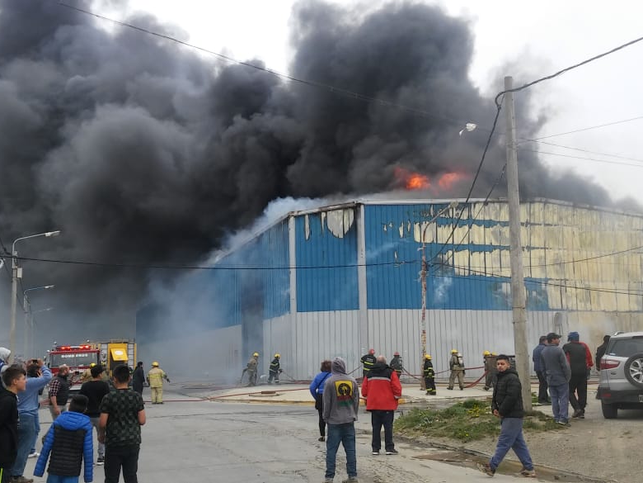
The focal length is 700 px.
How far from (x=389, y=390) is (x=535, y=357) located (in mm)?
4331

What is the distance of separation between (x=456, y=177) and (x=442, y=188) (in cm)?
91

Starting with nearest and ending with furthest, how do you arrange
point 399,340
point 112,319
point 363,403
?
1. point 363,403
2. point 399,340
3. point 112,319

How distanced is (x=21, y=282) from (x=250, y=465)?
43140mm

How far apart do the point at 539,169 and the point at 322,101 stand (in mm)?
11957

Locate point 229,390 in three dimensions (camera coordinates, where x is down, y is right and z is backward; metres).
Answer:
(6.07, -3.74, -28.47)

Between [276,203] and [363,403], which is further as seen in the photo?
[276,203]

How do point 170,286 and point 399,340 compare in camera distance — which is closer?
point 399,340

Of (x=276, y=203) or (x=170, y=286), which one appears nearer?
(x=276, y=203)

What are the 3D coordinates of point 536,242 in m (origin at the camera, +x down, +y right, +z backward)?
(0.04, 10.20, -33.10)

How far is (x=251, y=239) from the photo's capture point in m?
38.7

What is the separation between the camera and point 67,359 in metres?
28.0

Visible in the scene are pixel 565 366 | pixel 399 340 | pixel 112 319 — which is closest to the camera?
pixel 565 366

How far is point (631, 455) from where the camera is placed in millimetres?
8944

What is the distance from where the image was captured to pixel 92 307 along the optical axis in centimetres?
4876

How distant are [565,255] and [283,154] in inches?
624

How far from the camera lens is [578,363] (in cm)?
1199

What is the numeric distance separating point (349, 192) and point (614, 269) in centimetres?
1401

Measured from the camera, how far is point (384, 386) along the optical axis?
9938 millimetres

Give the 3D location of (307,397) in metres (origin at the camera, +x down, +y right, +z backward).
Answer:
(5.13, -0.47, -23.01)

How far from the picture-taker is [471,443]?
10942 millimetres

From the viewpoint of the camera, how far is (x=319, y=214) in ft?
106

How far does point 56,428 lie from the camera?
572 centimetres
